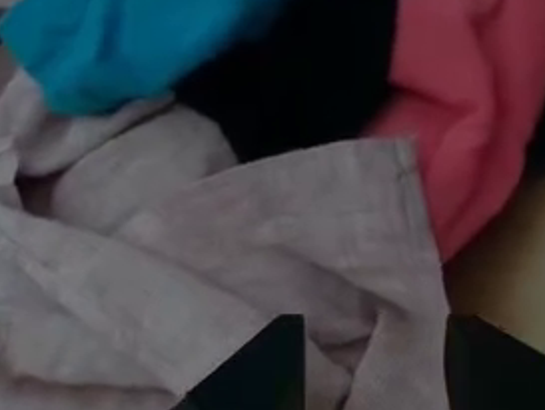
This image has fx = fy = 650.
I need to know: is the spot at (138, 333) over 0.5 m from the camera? No.
